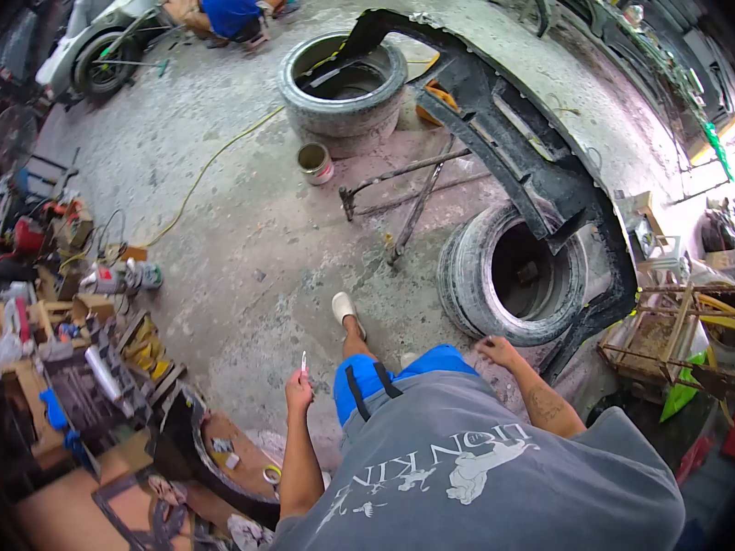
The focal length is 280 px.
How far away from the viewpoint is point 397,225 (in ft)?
4.695

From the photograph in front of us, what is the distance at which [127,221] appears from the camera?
1.460 meters

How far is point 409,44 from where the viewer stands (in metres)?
1.488

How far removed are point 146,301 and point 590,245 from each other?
3006 mm

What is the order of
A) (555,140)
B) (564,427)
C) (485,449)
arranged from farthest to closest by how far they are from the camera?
(555,140)
(564,427)
(485,449)

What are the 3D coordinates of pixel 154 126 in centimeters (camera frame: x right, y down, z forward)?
(-160.1, -112.0, 144.2)

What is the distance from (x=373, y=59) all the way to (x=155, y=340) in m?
2.117

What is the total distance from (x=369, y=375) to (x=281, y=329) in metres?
0.875

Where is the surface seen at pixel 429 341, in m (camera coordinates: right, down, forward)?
(0.323, 0.343, 1.411)

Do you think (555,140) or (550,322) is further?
(550,322)

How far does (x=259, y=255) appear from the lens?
1429mm

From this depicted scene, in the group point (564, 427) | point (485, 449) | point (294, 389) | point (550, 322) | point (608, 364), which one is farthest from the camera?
point (608, 364)

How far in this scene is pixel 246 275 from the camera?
1.421 m

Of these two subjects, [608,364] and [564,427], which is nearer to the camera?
[564,427]

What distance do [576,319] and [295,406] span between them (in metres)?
1.104

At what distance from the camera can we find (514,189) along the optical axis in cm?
92.8

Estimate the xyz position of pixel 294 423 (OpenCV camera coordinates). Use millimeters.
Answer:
(-156, 319, 535)

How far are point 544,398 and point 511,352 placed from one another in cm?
16.1

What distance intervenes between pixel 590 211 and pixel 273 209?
1.519 metres

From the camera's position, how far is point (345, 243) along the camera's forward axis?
57.17 inches

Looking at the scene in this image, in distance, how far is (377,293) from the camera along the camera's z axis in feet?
4.640

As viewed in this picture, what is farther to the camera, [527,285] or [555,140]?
[527,285]

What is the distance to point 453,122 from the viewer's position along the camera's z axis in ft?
3.104
